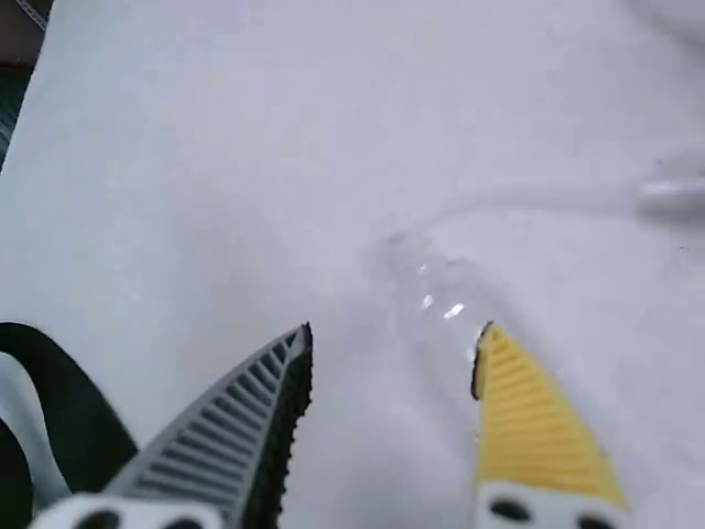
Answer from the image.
How far into the scene is the surface at (627, 73), counting from the camera (cm)? A rough figure will do. 15 centimetres
Hey, which is nearer the camera, the surface at (343, 148) or the surface at (574, 183)? the surface at (574, 183)
Calculate the distance from the surface at (627, 73) to the surface at (574, 183). [cm] A rough figure will do. 4 centimetres
At what distance from the camera does the surface at (600, 177) appear (cm)? A rough figure will do. 16 centimetres
How far is the surface at (206, 214) away from the surface at (376, 409) (cm)? A rough figure will do. 12 centimetres
What's the as-the-crow-flies distance from the surface at (600, 177) to the surface at (201, 293) (cm)? A rough figure will do. 17 centimetres
